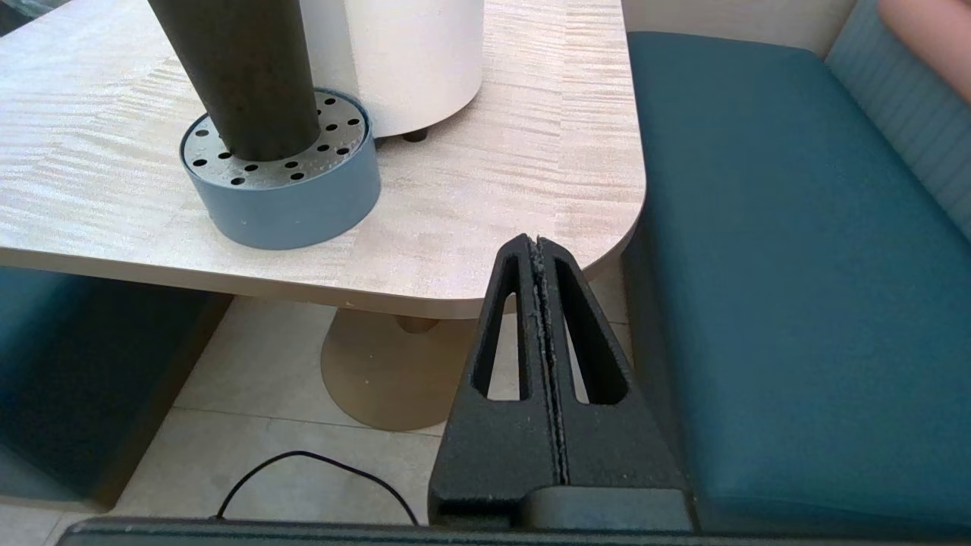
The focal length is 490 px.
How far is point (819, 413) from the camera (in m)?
0.587
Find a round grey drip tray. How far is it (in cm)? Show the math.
Location: (284, 203)
Edges: (199, 193), (375, 153)
Span in pixels = sqrt((375 - 199)**2 + (193 - 153)**2) = 180 px
Actual span ~ 11.1 cm
Distance = focal length * actual span / span in pixels = 490 * 11.1 / 180 = 30.2 cm
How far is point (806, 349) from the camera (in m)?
0.647
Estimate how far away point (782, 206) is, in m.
0.836
